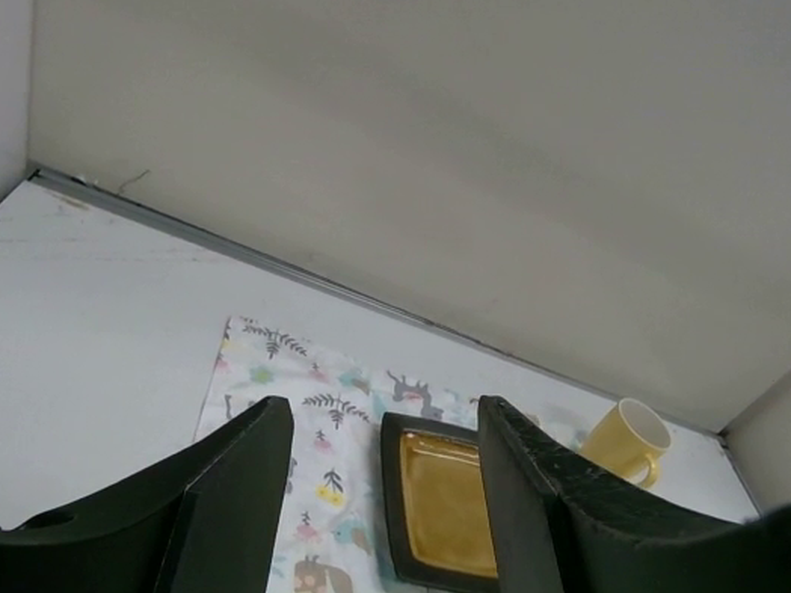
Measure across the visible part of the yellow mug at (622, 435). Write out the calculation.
Real span ~ 7.6 cm
Opposite edges: (600, 422), (658, 455)
Span in the image = sqrt((658 - 600)**2 + (455 - 422)**2) = 67 px
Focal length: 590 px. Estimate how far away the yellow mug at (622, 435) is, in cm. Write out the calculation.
Distance from the camera = focal length * real span / span in the image = 590 * 7.6 / 67 = 66.9 cm
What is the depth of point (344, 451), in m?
0.597
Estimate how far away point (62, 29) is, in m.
0.595
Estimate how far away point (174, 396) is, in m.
0.547
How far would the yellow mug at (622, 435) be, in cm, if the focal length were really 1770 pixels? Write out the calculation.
Distance from the camera = focal length * real span / span in the image = 1770 * 7.6 / 67 = 200.8 cm
